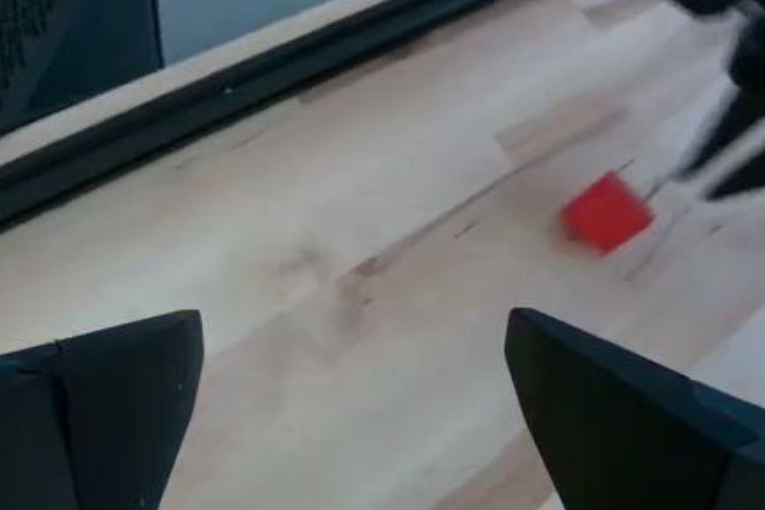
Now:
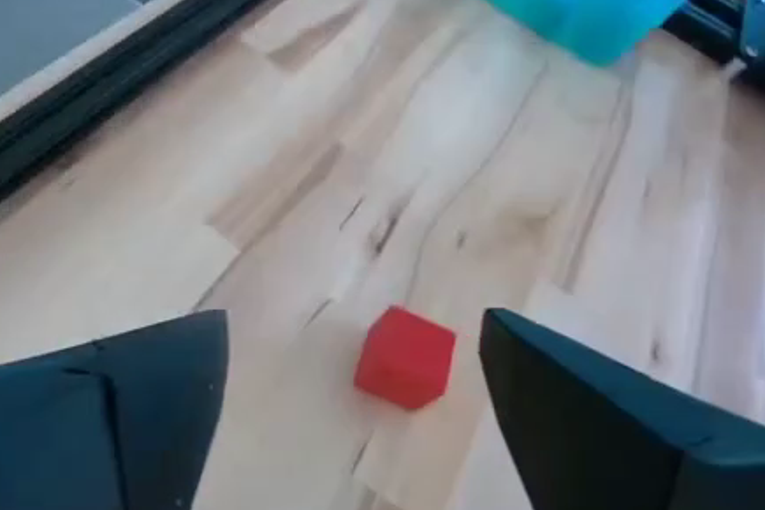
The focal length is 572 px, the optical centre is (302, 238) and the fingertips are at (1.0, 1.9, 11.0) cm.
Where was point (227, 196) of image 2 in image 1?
[518, 120]
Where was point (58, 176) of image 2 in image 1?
[394, 63]
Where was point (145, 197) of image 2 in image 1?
[451, 101]
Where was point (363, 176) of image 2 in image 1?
[638, 141]
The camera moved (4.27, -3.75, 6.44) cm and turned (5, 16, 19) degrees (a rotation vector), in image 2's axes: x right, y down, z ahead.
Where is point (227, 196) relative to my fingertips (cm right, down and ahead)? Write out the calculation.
Match in image 1: (518, 120)
Lens distortion: small
Without the rotation = (518, 120) rotated by (-5, -16, -19) degrees = (312, 142)
Parallax in x = 312 − 227 = 85 px
Pixels from centre = 312 − 302 = 10 px
Depth = (focal length × move right − pixels from centre × move ahead) / parallax = (572 × 4.27 − 10 × 6.44) / 85 = (2442.44 − 64.4) / 85 = 2378.04 / 85 = 28.0 cm
Right of the camera = (x − centre x) × depth / focal length = (227 − 302) × 28.0 / 572 = -3.7 cm
Down from the camera = (y − centre y) × depth / focal length = (196 − 238) × 28.0 / 572 = -2.1 cm
From the fingertips = (right, down, depth) − fingertips = (-3.7, -2.1, 28.0) − (1.0, 1.9, 11.0) = (-4.7, -4.0, 17.0) cm
If I closed now, would that point be between the fingertips? no
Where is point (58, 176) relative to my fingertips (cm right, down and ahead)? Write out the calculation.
Match in image 1: (394, 63)
Lens distortion: small
Without the rotation = (394, 63) rotated by (-5, -16, -19) degrees = (183, 121)
Parallax in x = 183 − 58 = 125 px
Pixels from centre = 183 − 302 = -119 px
Depth = (focal length × move right − pixels from centre × move ahead) / parallax = (572 × 4.27 − (-119) × 6.44) / 125 = (2442.44 − (-766.36)) / 125 = 3208.8 / 125 = 25.7 cm
Right of the camera = (x − centre x) × depth / focal length = (58 − 302) × 25.7 / 572 = -11.0 cm
Down from the camera = (y − centre y) × depth / focal length = (176 − 238) × 25.7 / 572 = -2.8 cm
From the fingertips = (right, down, depth) − fingertips = (-11.0, -2.8, 25.7) − (1.0, 1.9, 11.0) = (-12.0, -4.7, 14.7) cm
If I closed now, would that point be between the fingertips? no
